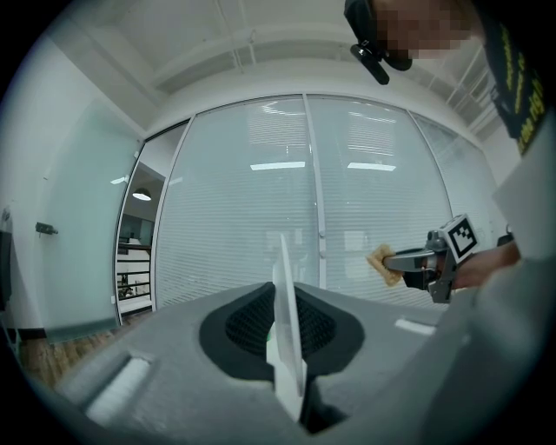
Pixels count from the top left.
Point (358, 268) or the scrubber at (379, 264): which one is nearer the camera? The scrubber at (379, 264).
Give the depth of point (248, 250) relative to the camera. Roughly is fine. 0.67 m.
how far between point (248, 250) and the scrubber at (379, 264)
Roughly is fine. 0.58 m.
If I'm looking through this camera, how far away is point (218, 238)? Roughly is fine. 0.70 m.
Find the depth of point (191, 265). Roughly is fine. 0.68 m.
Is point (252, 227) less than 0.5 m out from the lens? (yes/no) No.
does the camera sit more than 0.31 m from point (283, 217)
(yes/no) Yes.
